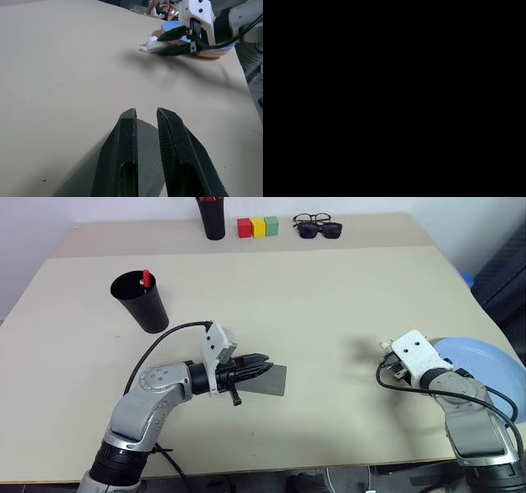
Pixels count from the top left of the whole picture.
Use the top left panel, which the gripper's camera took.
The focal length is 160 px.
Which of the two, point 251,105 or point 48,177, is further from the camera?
point 251,105

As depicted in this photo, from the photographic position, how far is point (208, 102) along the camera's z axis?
266 millimetres

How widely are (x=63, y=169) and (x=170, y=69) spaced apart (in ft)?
0.84

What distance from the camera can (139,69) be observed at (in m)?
0.30

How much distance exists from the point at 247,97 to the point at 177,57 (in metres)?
0.16

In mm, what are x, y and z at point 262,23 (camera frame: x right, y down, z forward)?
(192, -111, 234)

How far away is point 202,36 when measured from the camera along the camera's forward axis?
0.27 metres

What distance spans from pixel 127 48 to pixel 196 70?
0.515 feet

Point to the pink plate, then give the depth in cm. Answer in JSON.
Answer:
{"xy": [213, 52], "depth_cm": 38.9}

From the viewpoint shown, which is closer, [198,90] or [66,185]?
[66,185]

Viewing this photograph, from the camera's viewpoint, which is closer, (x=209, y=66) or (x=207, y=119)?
(x=207, y=119)

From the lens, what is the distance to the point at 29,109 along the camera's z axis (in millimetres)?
182

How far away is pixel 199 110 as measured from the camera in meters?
0.24

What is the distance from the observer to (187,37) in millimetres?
267

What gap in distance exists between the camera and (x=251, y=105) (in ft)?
0.94

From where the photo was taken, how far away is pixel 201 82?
1.017 feet

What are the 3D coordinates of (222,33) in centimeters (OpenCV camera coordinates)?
(15.2, -11.1, 26.7)

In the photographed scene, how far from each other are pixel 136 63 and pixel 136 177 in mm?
272
